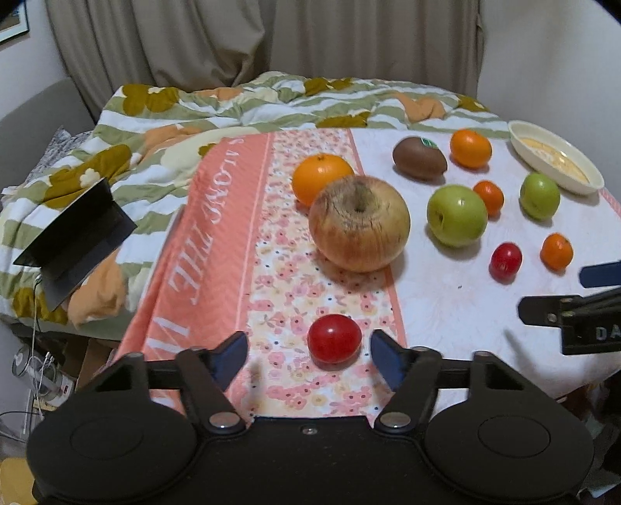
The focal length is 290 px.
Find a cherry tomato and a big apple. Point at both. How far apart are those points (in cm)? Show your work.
Cherry tomato: pixel (335, 339), depth ≈ 16.5 cm
Big apple: pixel (360, 222), depth ≈ 18.3 cm
Gap in the image plane ≈ 7.3 cm
Depth gap = 18.3 - 16.5 = 1.8 cm
Distance = √(gap in the image plane² + depth gap²) = √(7.3² + 1.8²) = 7.5 cm
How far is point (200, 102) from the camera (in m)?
0.867
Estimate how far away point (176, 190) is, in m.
0.655
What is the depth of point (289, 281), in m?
0.222
